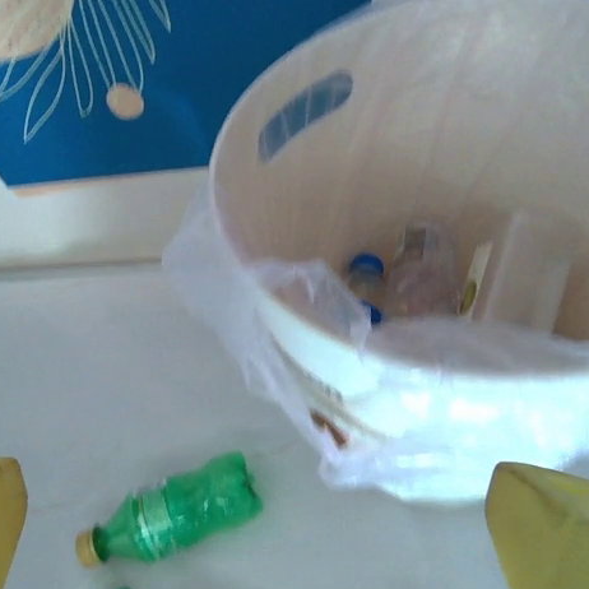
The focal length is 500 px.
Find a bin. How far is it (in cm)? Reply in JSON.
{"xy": [267, 179], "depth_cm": 32.9}
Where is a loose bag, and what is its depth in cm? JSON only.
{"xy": [227, 306], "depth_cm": 24.9}
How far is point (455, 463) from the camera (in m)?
0.222
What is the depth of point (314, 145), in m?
0.358
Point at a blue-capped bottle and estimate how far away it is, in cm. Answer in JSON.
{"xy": [366, 270], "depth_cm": 45.3}
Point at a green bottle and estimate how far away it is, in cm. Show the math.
Position in the image: (179, 511)
Edge pixels: (78, 557), (252, 480)
Size in the image = √((252 − 78)² + (557 − 480)²) = 190 px
True size ≈ 16.0 cm
Depth = focal length × true size / size in the image = 500 × 16.0 / 190 = 42.1 cm
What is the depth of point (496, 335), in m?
0.182
